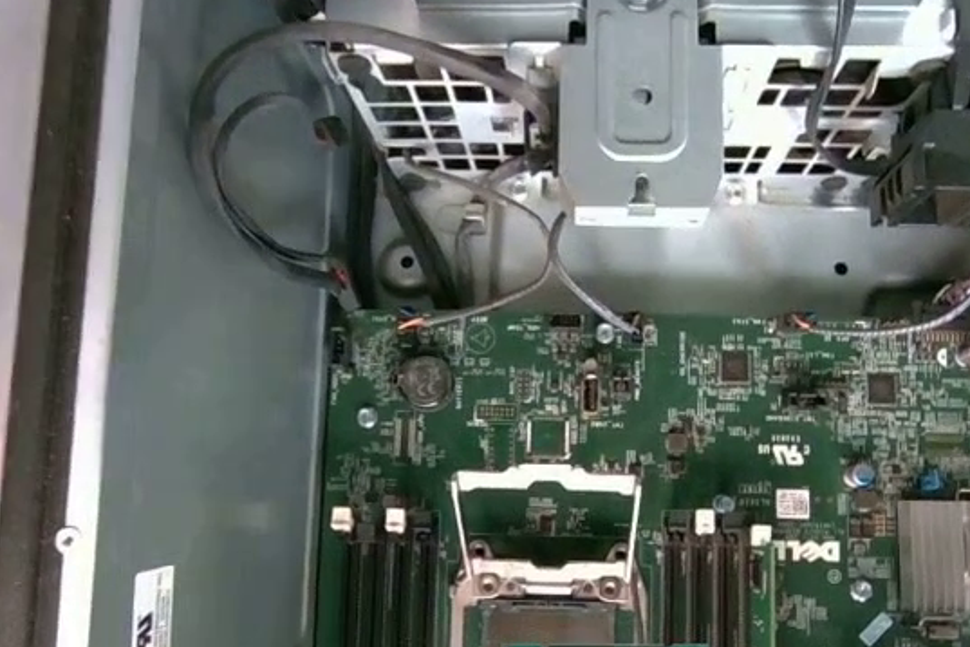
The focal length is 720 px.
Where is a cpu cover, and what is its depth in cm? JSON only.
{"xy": [542, 570], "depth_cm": 27.2}
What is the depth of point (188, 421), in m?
0.190
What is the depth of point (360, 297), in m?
0.294
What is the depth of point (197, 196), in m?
0.189
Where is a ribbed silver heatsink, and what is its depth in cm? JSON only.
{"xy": [963, 557], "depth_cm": 26.5}
